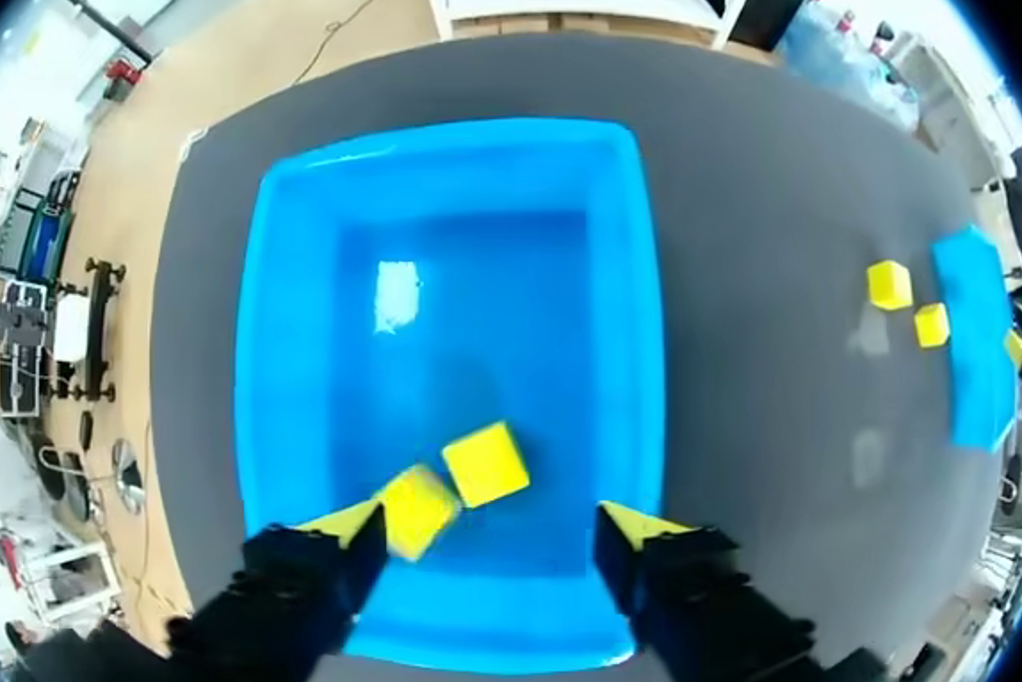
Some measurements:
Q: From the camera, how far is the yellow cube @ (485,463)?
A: around 173 mm
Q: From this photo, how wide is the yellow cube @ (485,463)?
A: around 32 mm
